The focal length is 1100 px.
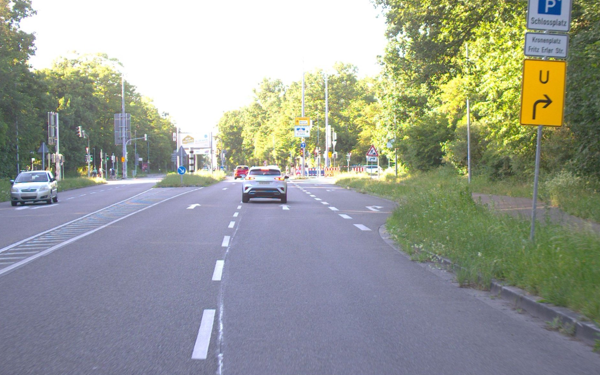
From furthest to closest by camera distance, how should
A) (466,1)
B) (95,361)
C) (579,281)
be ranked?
1. (466,1)
2. (579,281)
3. (95,361)

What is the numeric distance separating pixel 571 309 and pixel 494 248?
3.86m

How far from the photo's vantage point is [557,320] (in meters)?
11.0

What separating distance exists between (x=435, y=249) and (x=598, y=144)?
19.2 m

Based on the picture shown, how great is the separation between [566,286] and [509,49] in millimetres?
34810

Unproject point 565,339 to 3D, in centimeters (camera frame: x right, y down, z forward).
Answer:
(241, 137, 999)

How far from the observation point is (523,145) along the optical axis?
46.3 meters

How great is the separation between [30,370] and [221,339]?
202cm

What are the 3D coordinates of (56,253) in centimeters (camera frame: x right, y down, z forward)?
(-406, 109, 1836)

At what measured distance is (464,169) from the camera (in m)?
71.2

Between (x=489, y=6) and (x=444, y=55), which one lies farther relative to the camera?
(x=444, y=55)

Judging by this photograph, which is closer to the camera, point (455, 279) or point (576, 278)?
point (576, 278)

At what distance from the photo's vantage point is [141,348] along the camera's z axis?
8.98m

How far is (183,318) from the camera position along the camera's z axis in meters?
10.9

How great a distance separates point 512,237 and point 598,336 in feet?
14.5

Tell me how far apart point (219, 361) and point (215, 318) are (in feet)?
7.87

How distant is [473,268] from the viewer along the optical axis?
1424 cm

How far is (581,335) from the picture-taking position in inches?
397

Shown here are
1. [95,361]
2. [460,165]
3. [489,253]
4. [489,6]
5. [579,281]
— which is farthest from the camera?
[460,165]

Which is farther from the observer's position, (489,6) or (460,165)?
(460,165)

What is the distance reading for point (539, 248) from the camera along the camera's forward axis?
13.1 metres

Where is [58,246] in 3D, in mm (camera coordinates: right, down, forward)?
(-4274, 1030, 19487)

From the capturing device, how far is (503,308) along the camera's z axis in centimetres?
1219
